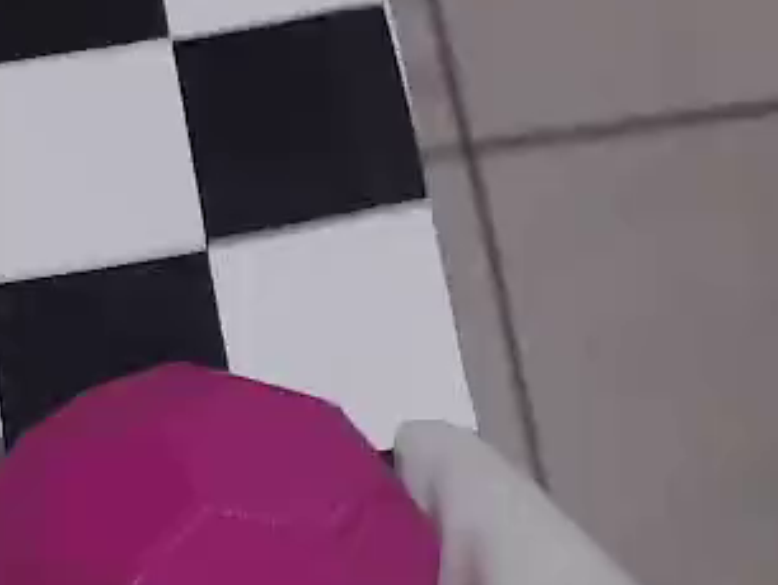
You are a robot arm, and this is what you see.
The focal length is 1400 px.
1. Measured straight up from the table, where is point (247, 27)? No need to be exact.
Around 0 inches.
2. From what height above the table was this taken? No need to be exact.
Around 5 inches.
